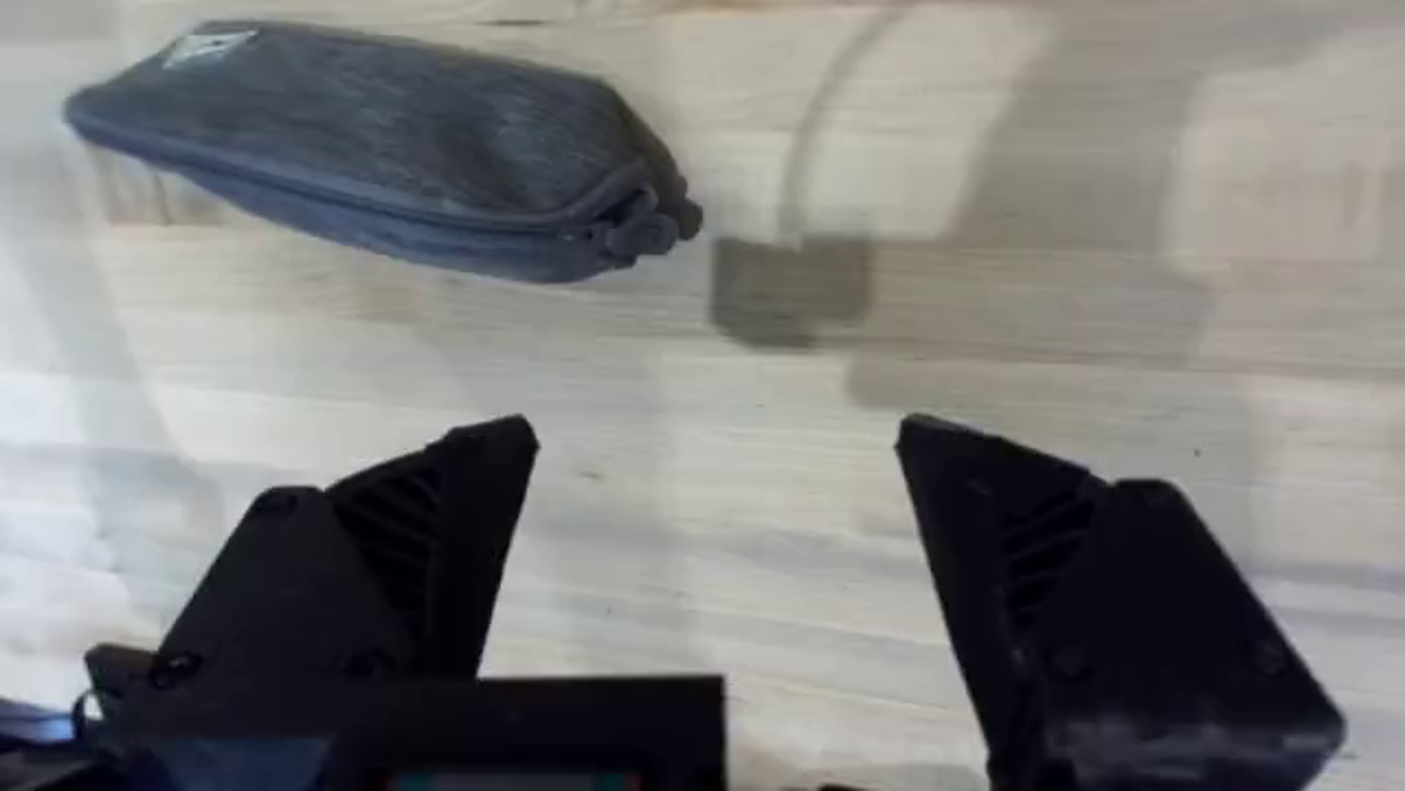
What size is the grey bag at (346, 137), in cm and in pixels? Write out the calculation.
True size ≈ 24.5 cm
Endpoints: (88, 88), (694, 205)
Size in pixels = sqrt((694 - 88)^2 + (205 - 88)^2) = 617 px
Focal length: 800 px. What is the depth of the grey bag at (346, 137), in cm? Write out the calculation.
Depth = focal length * true size / size in pixels = 800 * 24.5 / 617 = 31.8 cm
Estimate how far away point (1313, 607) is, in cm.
33.5
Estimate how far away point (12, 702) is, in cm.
59.8
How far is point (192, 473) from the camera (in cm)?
47.5
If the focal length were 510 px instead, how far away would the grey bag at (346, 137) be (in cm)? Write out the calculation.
Depth = focal length * true size / size in pixels = 510 * 24.5 / 617 = 20.3 cm
